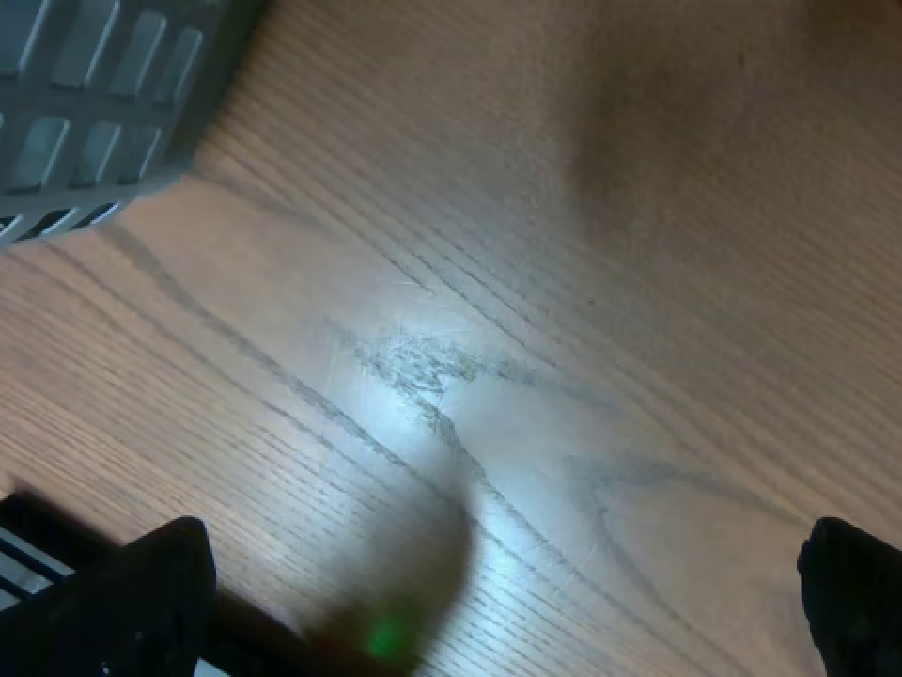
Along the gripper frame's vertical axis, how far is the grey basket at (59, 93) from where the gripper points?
You'd move 61 mm up.
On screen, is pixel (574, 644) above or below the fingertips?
In the picture, pixel (574, 644) is below the fingertips.
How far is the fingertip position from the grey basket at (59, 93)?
Distance is 163 mm.
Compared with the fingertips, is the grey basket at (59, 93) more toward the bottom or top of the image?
The grey basket at (59, 93) is nearer the top of the image than the fingertips.
